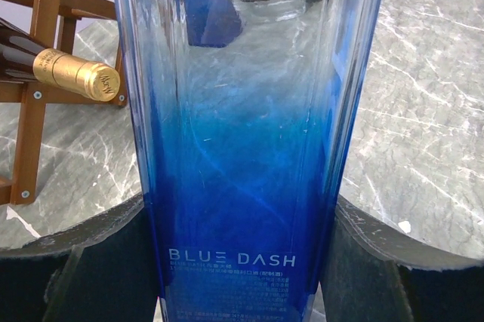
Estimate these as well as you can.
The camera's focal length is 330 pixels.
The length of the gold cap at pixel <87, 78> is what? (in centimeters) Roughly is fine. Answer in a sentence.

I make the gold cap at pixel <87, 78> about 7 centimetres.

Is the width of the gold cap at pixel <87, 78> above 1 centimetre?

Yes

